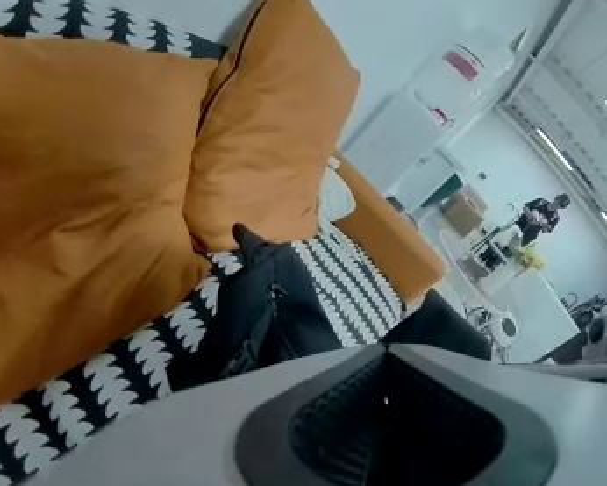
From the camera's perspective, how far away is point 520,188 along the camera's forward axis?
4353mm

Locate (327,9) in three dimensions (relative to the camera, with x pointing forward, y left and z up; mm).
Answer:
(498, -20, 549)

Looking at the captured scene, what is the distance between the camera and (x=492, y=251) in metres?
2.932

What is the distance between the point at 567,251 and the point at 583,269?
0.578 m

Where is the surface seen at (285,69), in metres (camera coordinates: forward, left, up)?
(0.430, 0.048, 0.309)

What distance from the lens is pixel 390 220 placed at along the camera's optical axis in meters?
0.776

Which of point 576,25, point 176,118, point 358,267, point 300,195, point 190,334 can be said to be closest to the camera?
point 176,118

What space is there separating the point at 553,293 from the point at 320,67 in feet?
14.982

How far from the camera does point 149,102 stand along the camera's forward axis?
0.993 ft

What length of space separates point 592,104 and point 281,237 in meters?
4.526

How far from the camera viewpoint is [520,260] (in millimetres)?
1017

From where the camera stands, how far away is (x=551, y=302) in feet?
9.198

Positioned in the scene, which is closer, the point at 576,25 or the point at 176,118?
the point at 176,118

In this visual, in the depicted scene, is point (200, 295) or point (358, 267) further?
point (358, 267)

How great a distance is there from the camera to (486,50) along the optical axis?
2.587 feet

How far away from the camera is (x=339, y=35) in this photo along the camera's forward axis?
0.599 meters

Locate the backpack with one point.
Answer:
(264, 309)

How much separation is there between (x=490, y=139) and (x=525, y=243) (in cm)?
312.3
